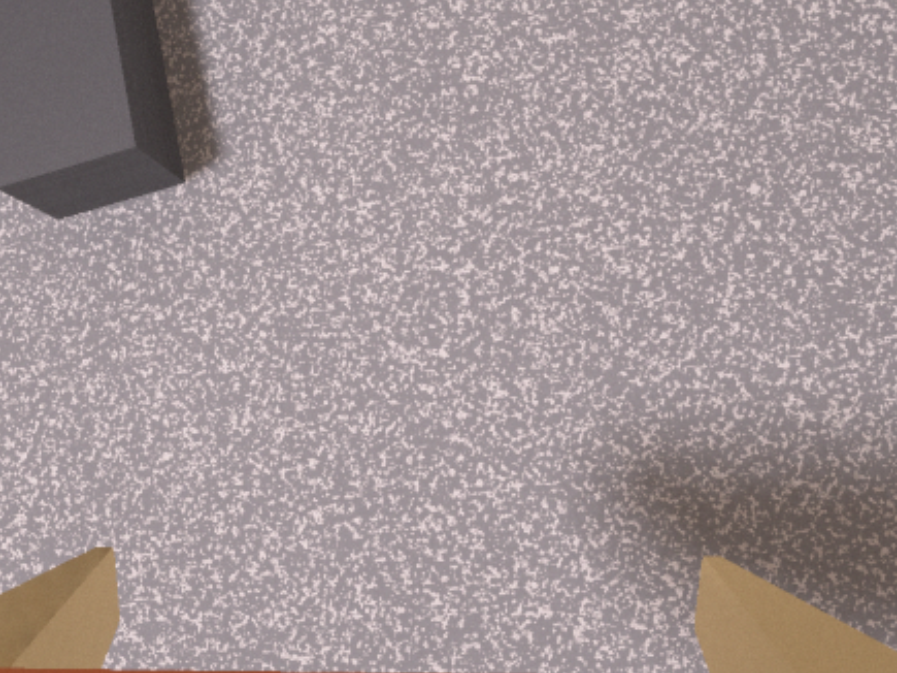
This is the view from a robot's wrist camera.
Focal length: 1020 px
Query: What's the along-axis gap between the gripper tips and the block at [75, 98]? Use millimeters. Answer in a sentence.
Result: The fingertips would draw even with the block at [75, 98] after a forward move of 193 mm.
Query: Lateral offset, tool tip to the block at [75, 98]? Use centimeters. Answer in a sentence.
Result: The side-to-side move that centers the gripper on the block at [75, 98] is 10.8 cm left.
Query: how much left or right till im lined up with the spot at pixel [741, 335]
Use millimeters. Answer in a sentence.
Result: The side offset from the fingertips to the spot at pixel [741, 335] works out to 100 mm right.
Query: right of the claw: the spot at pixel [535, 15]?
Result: yes
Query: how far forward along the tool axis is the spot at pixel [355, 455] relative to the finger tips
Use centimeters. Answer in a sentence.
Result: Moving straight along its axis, the tool tip reaches the level of the spot at pixel [355, 455] after 16.0 cm.
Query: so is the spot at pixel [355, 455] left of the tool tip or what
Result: yes
